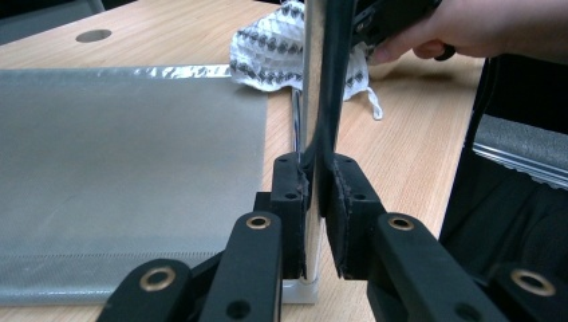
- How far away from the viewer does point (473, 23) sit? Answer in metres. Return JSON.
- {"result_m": 0.253}
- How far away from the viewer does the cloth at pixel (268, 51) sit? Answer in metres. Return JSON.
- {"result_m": 0.293}
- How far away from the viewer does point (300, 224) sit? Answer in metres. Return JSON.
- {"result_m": 0.079}
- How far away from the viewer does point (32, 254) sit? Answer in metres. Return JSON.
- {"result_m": 0.179}
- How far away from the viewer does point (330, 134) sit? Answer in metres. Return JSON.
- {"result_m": 0.081}
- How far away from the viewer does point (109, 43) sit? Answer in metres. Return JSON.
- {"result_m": 0.412}
